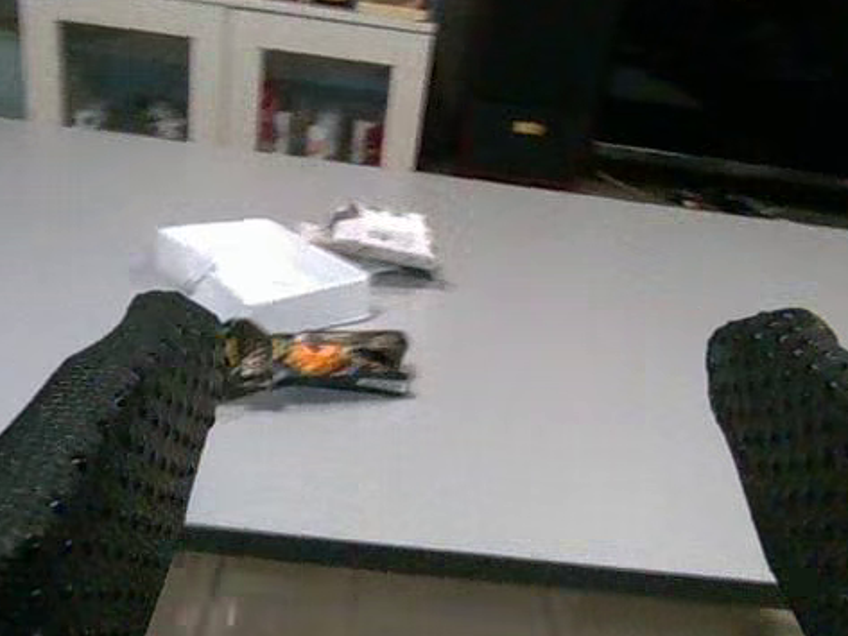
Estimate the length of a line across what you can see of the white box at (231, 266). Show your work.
Physical size ~ 16.4 cm
Opposite edges: (156, 248), (369, 299)
Size in the image = sqrt((369 - 156)**2 + (299 - 248)**2) = 219 px
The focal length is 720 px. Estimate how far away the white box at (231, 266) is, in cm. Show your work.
Distance from the camera = focal length * physical size / size in the image = 720 * 16.4 / 219 = 53.9 cm
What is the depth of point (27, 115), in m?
1.252
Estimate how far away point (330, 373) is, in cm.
40.0
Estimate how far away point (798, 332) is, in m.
0.086
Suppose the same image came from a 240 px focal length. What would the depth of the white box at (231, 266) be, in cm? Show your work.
Distance from the camera = focal length * physical size / size in the image = 240 * 16.4 / 219 = 18.0 cm
